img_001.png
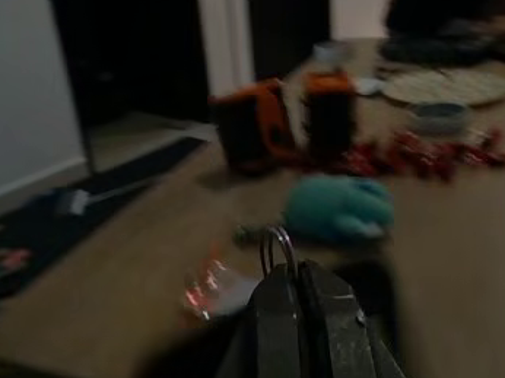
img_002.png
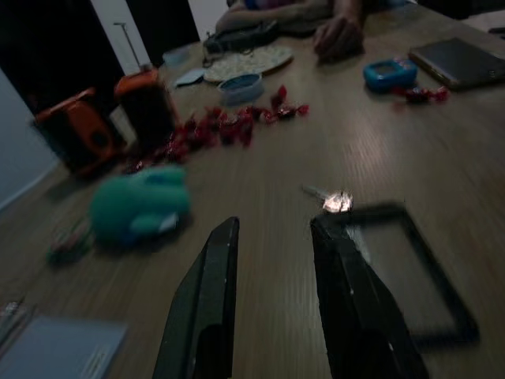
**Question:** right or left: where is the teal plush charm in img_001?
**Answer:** right

